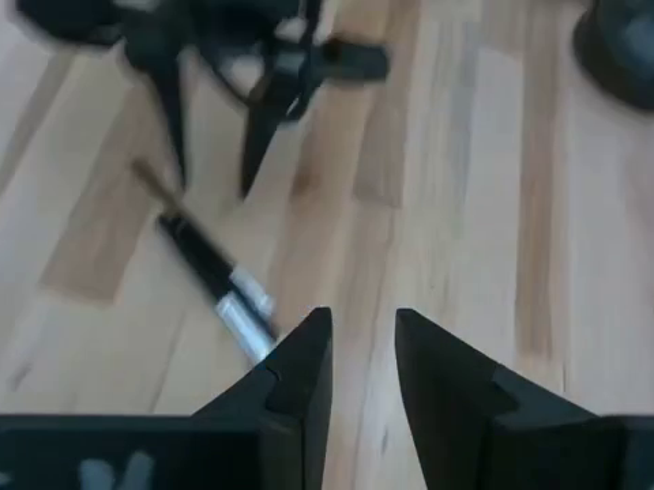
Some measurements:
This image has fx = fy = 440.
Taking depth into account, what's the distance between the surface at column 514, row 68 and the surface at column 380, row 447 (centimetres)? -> 33.5 cm.
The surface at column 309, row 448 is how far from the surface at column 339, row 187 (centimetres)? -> 26.7 cm.
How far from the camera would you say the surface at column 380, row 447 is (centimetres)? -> 26.5 cm.
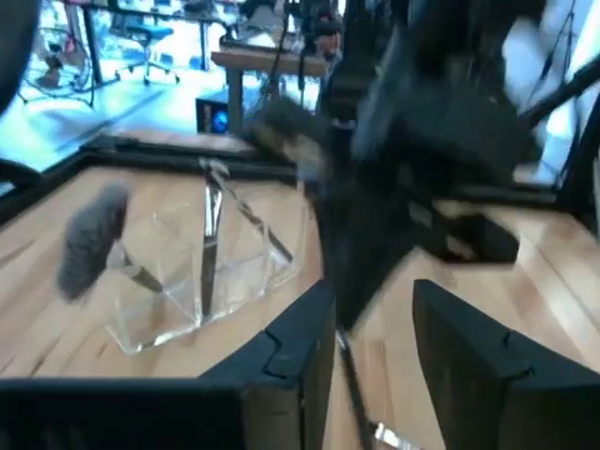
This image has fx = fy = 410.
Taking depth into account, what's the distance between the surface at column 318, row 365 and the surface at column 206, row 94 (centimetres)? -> 256.1 cm.
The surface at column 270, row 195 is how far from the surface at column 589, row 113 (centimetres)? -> 45.9 cm.
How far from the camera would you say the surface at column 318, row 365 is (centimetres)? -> 7.2 cm.
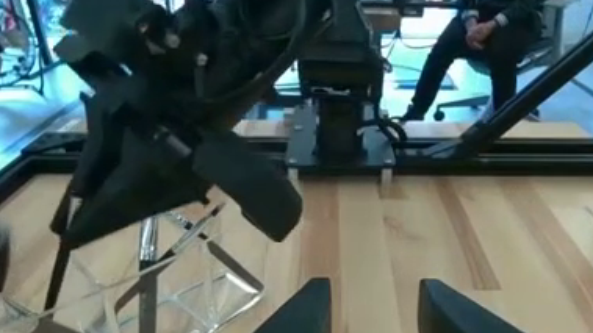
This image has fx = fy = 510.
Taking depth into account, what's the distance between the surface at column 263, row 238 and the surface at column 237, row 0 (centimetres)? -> 25.1 cm.
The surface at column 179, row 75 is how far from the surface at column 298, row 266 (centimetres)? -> 21.9 cm.
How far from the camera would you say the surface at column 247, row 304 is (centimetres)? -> 38.6 cm.
